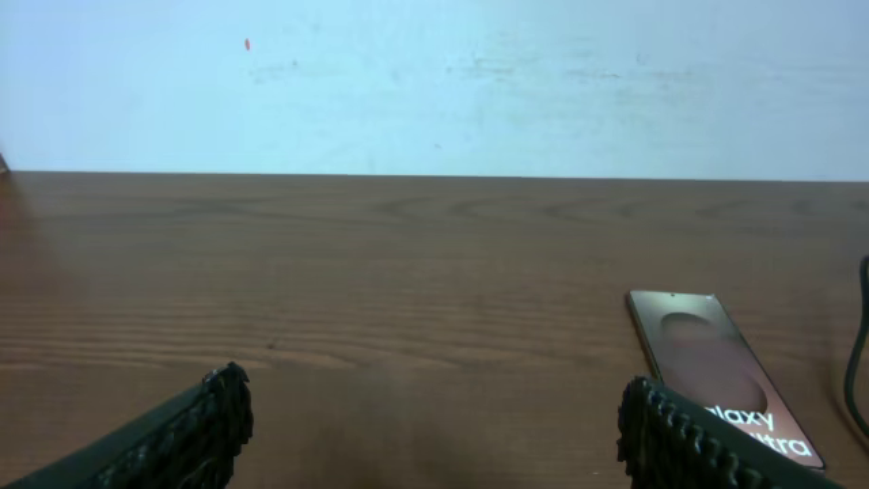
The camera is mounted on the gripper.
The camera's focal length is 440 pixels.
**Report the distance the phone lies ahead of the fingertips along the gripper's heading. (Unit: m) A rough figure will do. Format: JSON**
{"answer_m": 0.19}

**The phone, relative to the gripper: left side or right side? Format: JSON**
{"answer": "right"}

